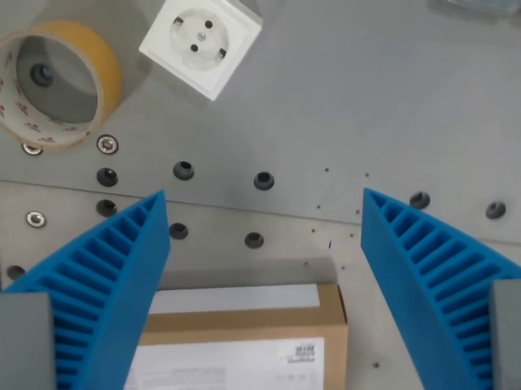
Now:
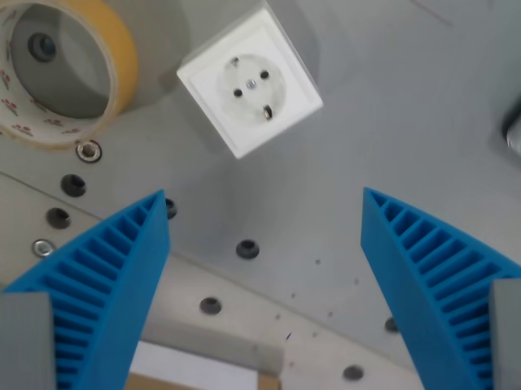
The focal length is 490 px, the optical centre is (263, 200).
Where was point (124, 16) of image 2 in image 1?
[90, 24]
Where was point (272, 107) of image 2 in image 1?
[225, 48]
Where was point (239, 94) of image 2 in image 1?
[196, 48]
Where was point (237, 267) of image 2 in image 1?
[261, 199]
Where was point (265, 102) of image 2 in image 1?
[219, 46]
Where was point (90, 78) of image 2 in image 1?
[85, 85]
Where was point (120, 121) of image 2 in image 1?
[121, 111]
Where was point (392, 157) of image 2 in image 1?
[351, 53]
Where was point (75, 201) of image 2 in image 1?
[113, 189]
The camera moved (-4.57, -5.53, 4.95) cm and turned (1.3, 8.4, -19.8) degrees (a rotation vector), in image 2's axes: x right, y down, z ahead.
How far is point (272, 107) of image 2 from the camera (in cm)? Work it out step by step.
In image 1: (225, 48)
Lens distortion: small
With the camera's turn undone = (225, 48) rotated by (-1.3, -8.4, 19.8) degrees = (206, 42)
Shift in x = 206 - 272 = -66 px
Pixels from centre = 206 - 263 = -57 px
Depth = (focal length · move right - pixels from centre · move ahead) / shift = (490 · (-4.57) - (-57) · 4.95) / (-66) = (-2239.3 - (-282.15)) / (-66) = -1957.15 / (-66) = 29.7 cm
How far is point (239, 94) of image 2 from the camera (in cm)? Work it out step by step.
In image 1: (196, 48)
Lens distortion: small
With the camera's turn undone = (196, 48) rotated by (-1.3, -8.4, 19.8) degrees = (178, 30)
Shift in y = 30 - 94 = -64 px
Pixels from centre = 30 - 200 = -170 px
Depth = (focal length · move down - pixels from centre · move ahead) / shift = (490 · (-5.53) - (-170) · 4.95) / (-64) = (-2709.7 - (-841.5)) / (-64) = -1868.2 / (-64) = 29.2 cm
